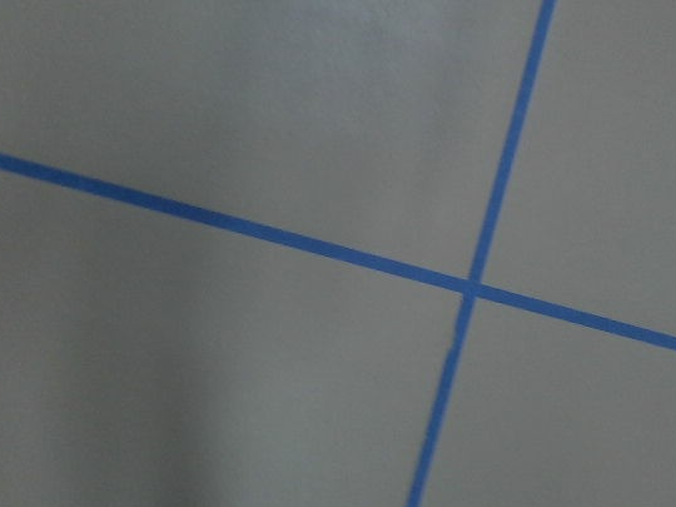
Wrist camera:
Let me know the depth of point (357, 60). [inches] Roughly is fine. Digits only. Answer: 16
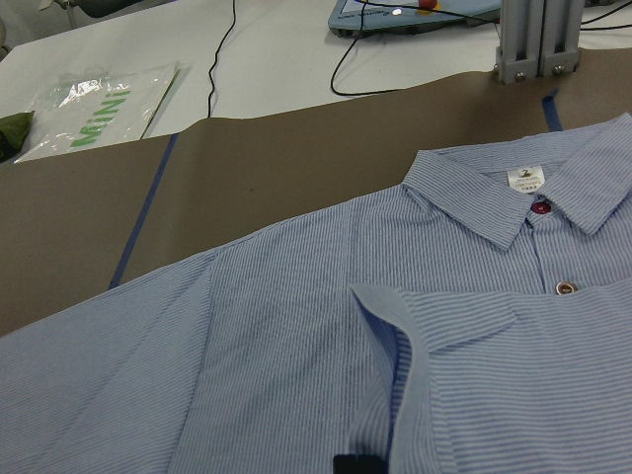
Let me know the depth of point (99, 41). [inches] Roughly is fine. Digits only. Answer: 43
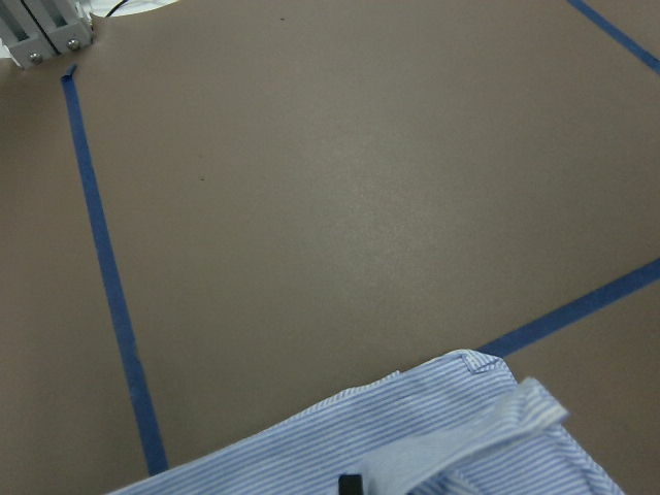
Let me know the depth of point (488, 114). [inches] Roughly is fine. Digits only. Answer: 13
